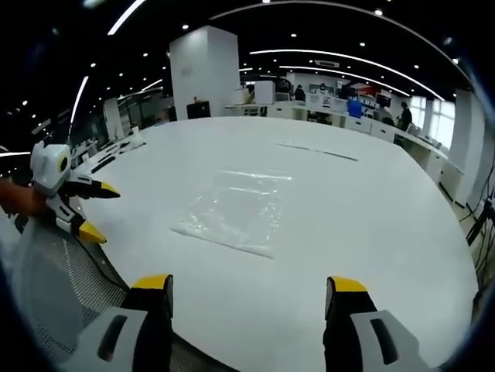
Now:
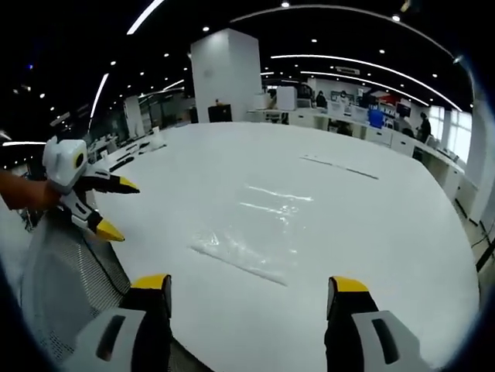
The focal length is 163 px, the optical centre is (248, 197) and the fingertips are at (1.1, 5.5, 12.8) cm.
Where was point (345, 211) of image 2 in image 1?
[326, 189]
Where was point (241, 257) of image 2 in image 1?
[224, 235]
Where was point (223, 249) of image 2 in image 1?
[206, 230]
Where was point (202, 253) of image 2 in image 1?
[184, 235]
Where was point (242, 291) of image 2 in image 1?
[227, 267]
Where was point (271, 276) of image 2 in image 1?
[256, 250]
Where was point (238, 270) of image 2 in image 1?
[222, 246]
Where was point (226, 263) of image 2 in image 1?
[209, 242]
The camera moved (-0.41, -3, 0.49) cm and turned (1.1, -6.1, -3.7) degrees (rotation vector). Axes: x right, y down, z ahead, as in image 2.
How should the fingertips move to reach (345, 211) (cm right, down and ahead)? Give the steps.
In image 1: (326, 189)
Lens distortion: too large to triangulate
Estimated depth ≈ 29.9 cm
Right of the camera ≈ 20.3 cm
Down from the camera ≈ 2.9 cm
Offset = (right, down, depth) - fingertips = (20.3, 2.9, 29.9) - (1.1, 5.5, 12.8) = (19.2, -2.6, 17.1) cm
Between the fingers? no
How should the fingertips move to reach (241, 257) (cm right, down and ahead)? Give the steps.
In image 1: (224, 235)
Lens distortion: too large to triangulate
Estimated depth ≈ 23.2 cm
Right of the camera ≈ -1.1 cm
Down from the camera ≈ 8.9 cm
Offset = (right, down, depth) - fingertips = (-1.1, 8.9, 23.2) - (1.1, 5.5, 12.8) = (-2.2, 3.4, 10.4) cm
Between the fingers? no
